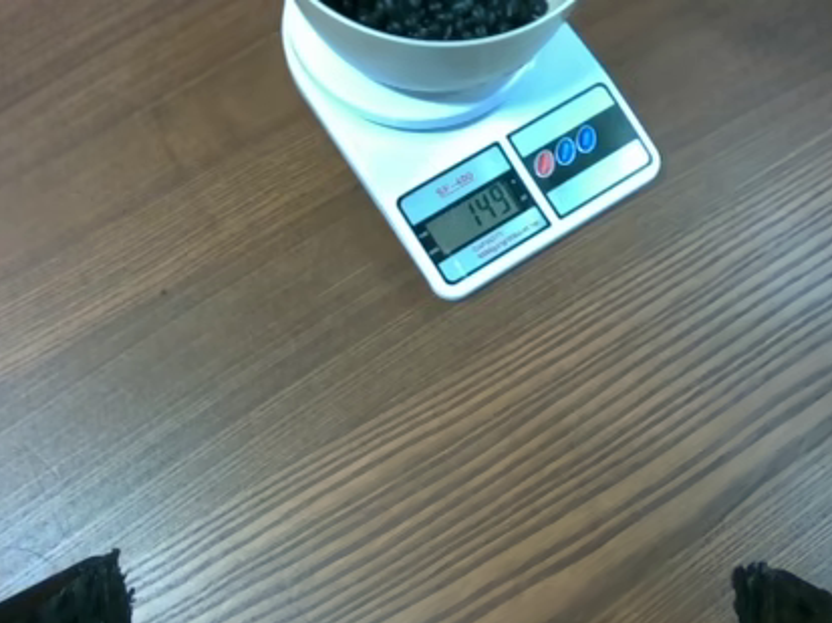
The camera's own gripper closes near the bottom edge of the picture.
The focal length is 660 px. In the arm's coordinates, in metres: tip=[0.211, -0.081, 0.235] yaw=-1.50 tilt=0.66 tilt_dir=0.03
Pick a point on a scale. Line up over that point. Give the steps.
Scale: pixel (492, 164)
Spot straight below the gripper: (428, 526)
Gap right in the picture ≈ 0.033 m
Gap up in the picture ≈ 0.191 m
Picture right, in the arm's axes = (cos(yaw), sin(yaw)) = (cos(-1.50), sin(-1.50)) = (0.071, -0.997)
Picture up, in the arm's axes = (-sin(yaw), cos(yaw)) = (0.997, 0.071)
Move = gap right × picture right + gap up × picture up = 0.033 × (0.071, -0.997) + 0.191 × (0.997, 0.071) = (0.193, -0.019) m
Target = tip + move = (0.211, -0.081) + (0.193, -0.019) = (0.404, -0.100) m
Distance to move = √(0.193² + (-0.019)²) = 0.194 m
Lined up before moving (within 0.02 m)? 0.194 ≥ 0.02, so no
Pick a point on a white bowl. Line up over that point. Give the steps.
White bowl: pixel (434, 67)
Spot straight below the gripper: (428, 526)
Gap right in the picture ≈ -0.001 m
Gap up in the picture ≈ 0.204 m
Picture right, in the arm's axes = (cos(yaw), sin(yaw)) = (cos(-1.50), sin(-1.50)) = (0.071, -0.997)
Picture up, in the arm's axes = (-sin(yaw), cos(yaw)) = (0.997, 0.071)
Move = gap right × picture right + gap up × picture up = -0.001 × (0.071, -0.997) + 0.204 × (0.997, 0.071) = (0.203, 0.015) m
Target = tip + move = (0.211, -0.081) + (0.203, 0.015) = (0.414, -0.066) m
Distance to move = √(0.203² + 0.015²) = 0.204 m
Lined up before moving (within 0.02 m)? 0.204 ≥ 0.02, so no
